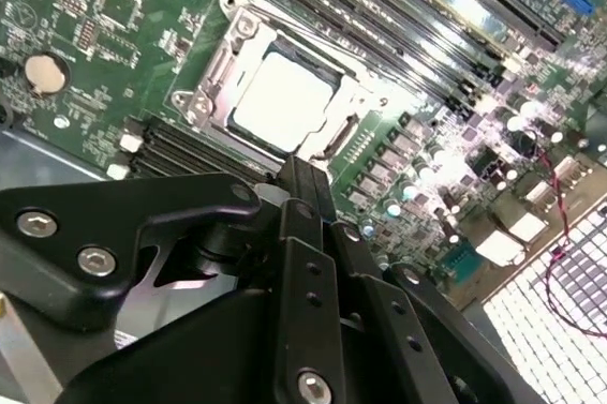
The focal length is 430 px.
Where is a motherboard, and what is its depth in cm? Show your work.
Location: (437, 80)
Endpoints: (20, 118), (588, 118)
Size in pixels = 588 - 20 = 568 px
Physical size ~ 31.4 cm
Distance from the camera = focal length * physical size / size in pixels = 430 * 31.4 / 568 = 23.8 cm
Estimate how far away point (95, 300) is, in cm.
6.7
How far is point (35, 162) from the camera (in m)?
0.231
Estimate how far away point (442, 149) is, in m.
0.234
